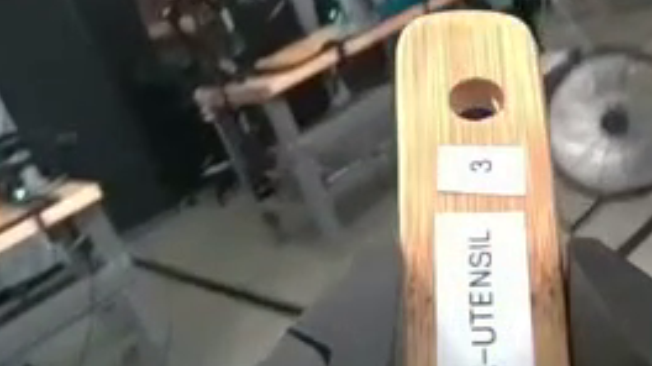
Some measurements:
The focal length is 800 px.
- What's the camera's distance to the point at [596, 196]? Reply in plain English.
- The distance between the lens and the point at [596, 196] is 9.2 feet.
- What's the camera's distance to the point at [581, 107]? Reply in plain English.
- The distance between the lens and the point at [581, 107] is 9.0 feet.
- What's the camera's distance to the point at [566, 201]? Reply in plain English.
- The distance between the lens and the point at [566, 201] is 10.0 feet.
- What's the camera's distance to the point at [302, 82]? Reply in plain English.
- The distance between the lens and the point at [302, 82] is 11.5 feet.
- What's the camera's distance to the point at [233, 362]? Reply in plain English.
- The distance between the lens and the point at [233, 362] is 10.0 feet.
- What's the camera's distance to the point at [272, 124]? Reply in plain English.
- The distance between the lens and the point at [272, 124] is 11.5 feet.
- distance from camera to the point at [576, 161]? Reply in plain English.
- The range from the camera to the point at [576, 161] is 9.1 feet.
